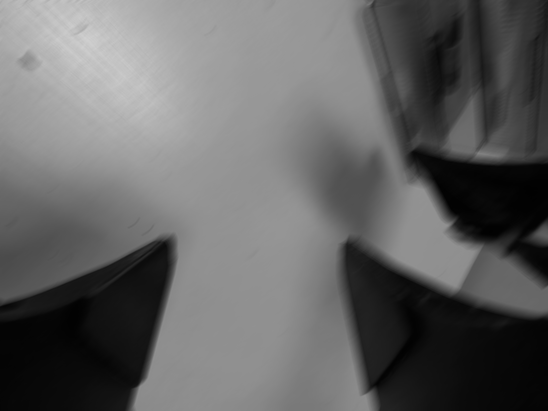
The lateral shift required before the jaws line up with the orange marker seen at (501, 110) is twenty-six centimetres right.
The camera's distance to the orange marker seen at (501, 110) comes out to thirty-six centimetres.
